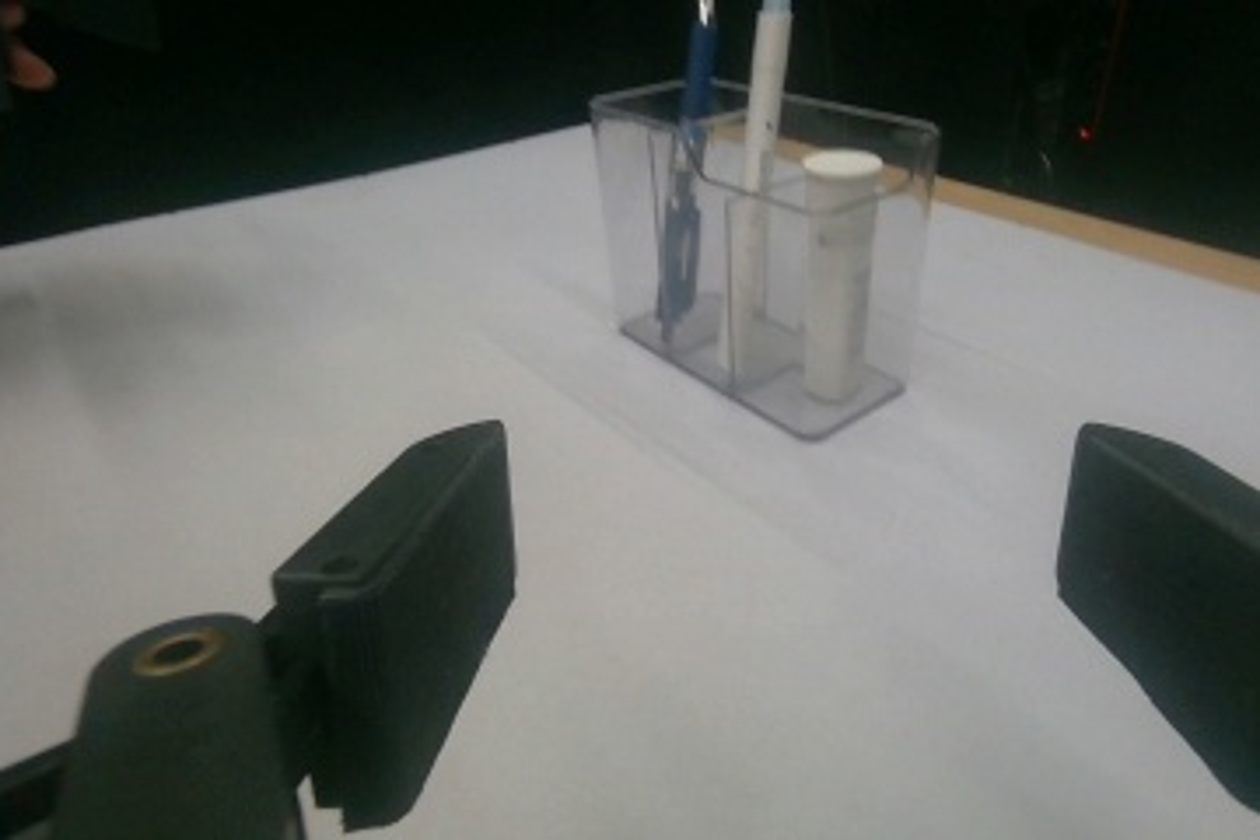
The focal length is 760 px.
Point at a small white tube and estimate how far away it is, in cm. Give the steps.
Pixel: (845, 169)
Opposite edges: (841, 152), (841, 400)
Span in pixels = 400 - 152 = 248 px
Real span ≈ 8.7 cm
Depth = focal length * real span / span in pixels = 760 * 8.7 / 248 = 26.7 cm
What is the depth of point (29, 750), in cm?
18.6
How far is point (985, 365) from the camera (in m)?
0.320
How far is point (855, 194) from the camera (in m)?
0.249
